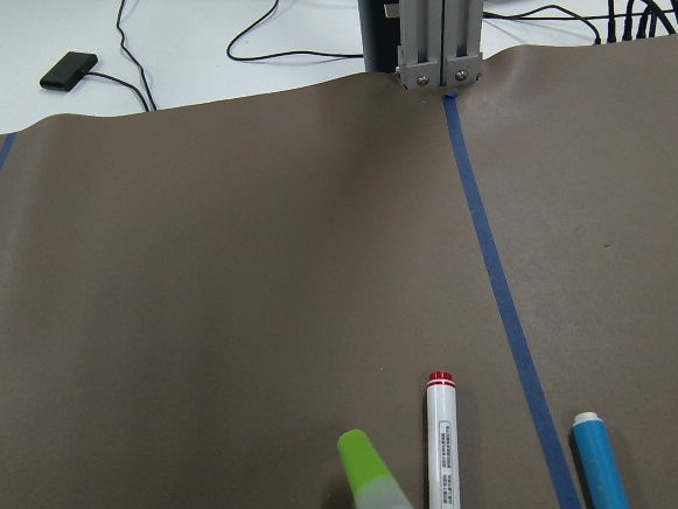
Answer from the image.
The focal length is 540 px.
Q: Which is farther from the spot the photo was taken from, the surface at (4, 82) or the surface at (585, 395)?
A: the surface at (4, 82)
